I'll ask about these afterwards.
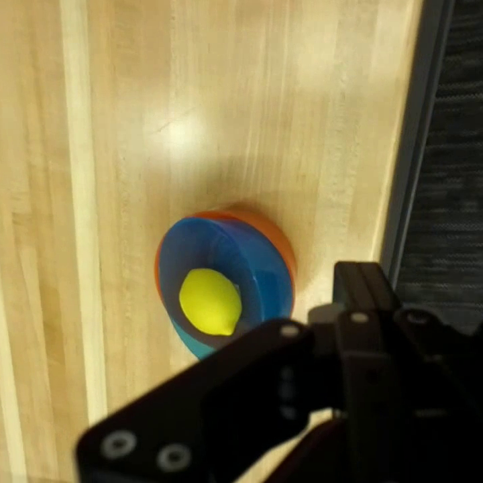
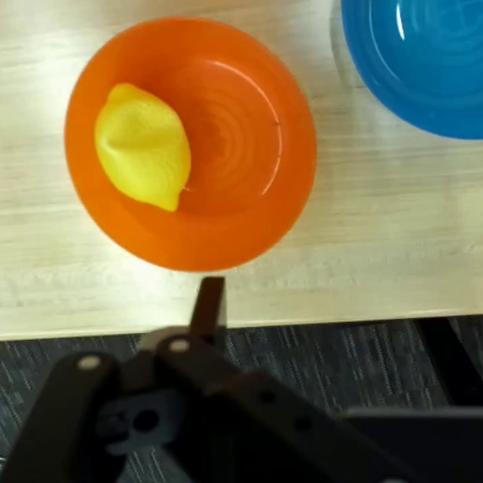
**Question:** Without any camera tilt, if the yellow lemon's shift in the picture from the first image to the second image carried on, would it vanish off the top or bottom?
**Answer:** top

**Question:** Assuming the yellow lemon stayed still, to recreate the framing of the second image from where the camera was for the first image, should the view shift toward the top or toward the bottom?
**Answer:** toward the bottom

